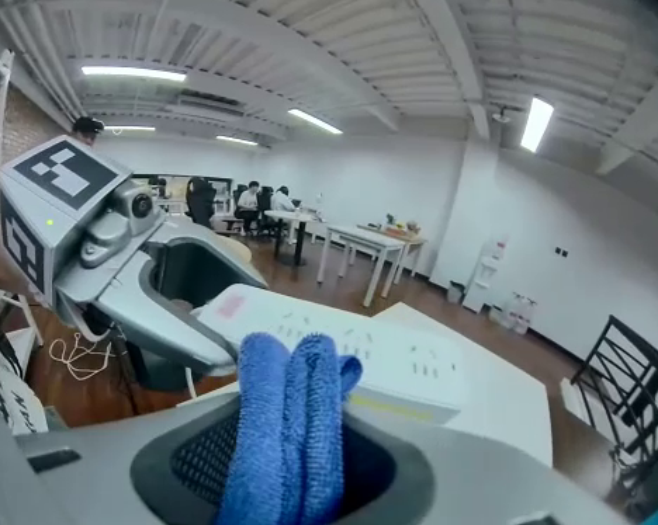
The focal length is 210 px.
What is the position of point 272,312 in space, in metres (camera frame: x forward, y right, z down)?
(0.132, -0.037, 0.033)

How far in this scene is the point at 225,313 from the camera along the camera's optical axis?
12.3 cm

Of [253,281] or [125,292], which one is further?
[253,281]

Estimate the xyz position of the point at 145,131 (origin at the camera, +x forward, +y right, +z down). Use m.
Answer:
(3.693, -4.335, -3.529)

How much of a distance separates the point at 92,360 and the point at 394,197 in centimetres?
449.6

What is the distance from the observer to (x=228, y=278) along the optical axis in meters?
0.160

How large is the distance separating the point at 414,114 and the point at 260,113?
124.44 inches

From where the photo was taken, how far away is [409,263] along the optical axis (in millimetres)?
3842

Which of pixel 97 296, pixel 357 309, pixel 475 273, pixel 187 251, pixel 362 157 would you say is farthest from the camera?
pixel 362 157

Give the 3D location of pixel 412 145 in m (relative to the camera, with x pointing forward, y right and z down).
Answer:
(3.550, 1.514, -2.060)

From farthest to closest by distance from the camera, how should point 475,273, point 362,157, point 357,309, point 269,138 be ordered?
1. point 269,138
2. point 362,157
3. point 475,273
4. point 357,309

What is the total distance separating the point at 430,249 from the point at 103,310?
3997 mm

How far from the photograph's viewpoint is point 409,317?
70.3 cm

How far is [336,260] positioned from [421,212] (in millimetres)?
1676

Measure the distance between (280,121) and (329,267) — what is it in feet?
12.952

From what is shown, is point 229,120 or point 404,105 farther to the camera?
point 229,120

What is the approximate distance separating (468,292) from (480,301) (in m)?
0.202

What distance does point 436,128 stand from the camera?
10.630ft

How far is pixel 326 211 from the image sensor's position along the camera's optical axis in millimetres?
4817

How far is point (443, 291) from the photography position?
11.188ft

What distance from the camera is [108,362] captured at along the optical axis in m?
0.762

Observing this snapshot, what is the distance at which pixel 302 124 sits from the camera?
4.783m

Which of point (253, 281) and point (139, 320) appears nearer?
point (139, 320)
